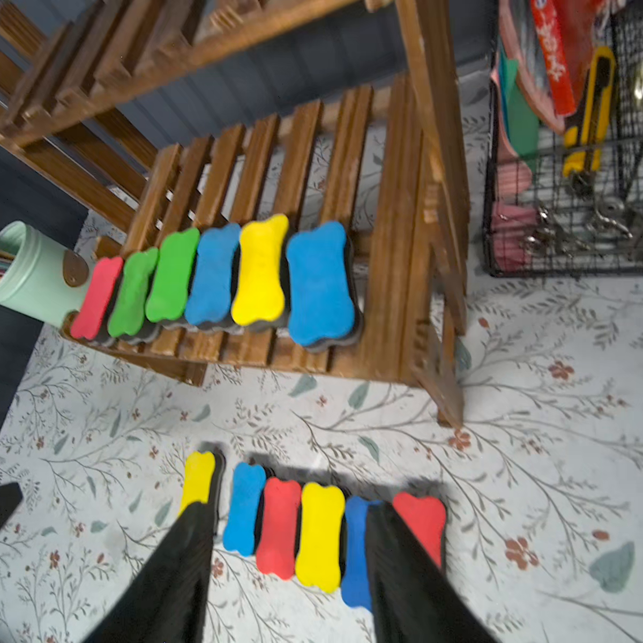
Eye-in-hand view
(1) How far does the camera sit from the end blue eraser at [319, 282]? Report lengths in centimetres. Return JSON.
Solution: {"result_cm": 20.8}
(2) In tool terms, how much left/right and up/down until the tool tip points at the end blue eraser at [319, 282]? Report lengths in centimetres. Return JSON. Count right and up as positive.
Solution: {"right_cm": 1.4, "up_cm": 1.1}
